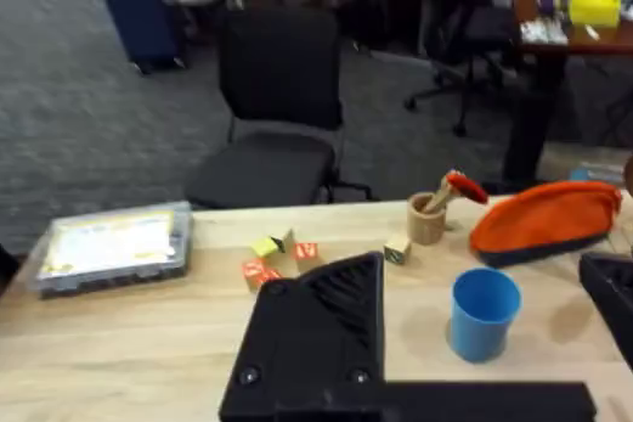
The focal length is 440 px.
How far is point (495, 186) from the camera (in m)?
2.046
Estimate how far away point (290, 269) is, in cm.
64.9
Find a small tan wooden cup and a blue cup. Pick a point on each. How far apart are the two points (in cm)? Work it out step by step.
Small tan wooden cup: at (424, 224), depth ≈ 65.3 cm
Blue cup: at (486, 292), depth ≈ 53.1 cm
Gap in the image plane ≈ 10.3 cm
Depth gap = 65.3 − 53.1 = 12.2 cm
Distance = √(gap in the image plane² + depth gap²) = √(10.3² + 12.2²) = 16.0 cm
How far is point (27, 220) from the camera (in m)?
2.017
